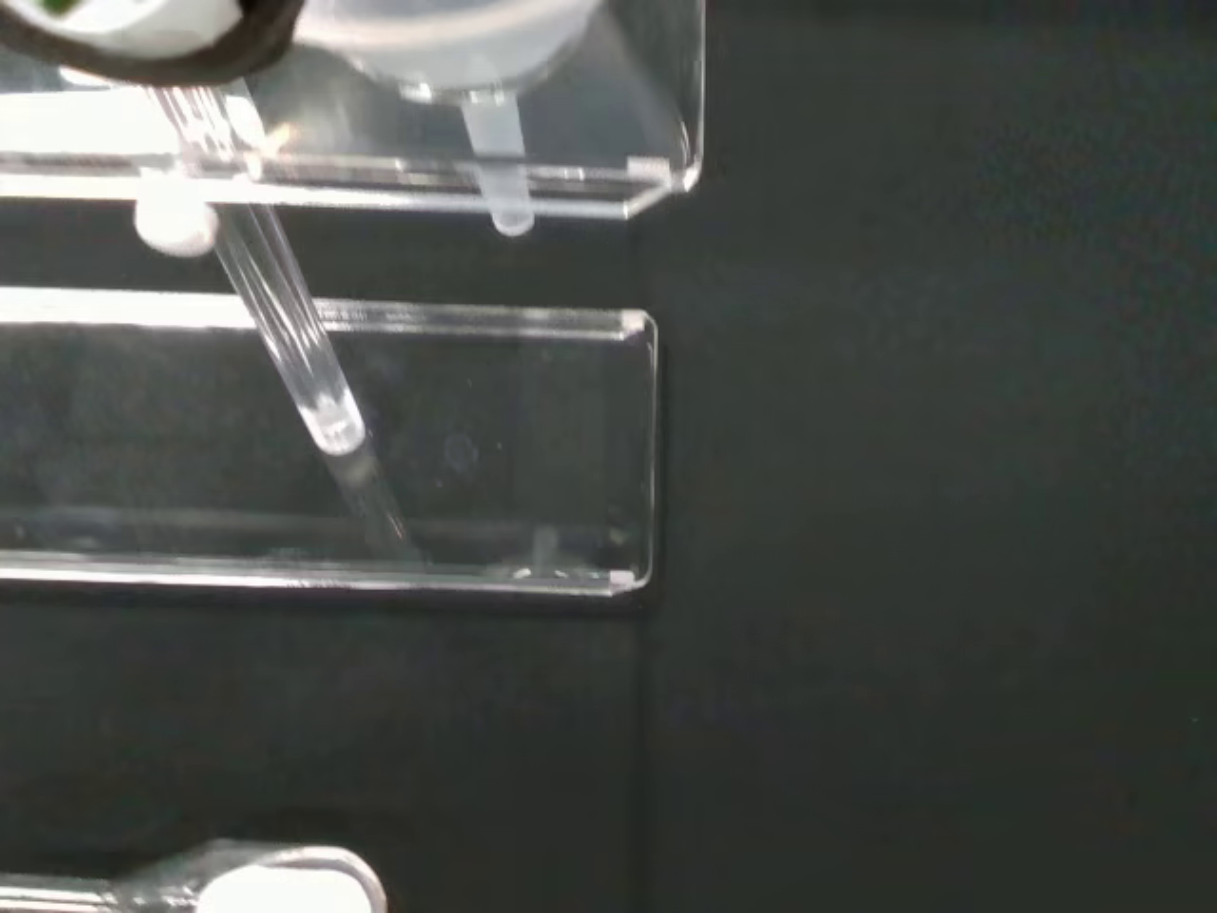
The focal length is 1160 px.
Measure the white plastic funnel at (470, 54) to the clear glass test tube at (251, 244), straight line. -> roughly 109 mm
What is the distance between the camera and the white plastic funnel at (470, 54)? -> Approximately 172 mm.
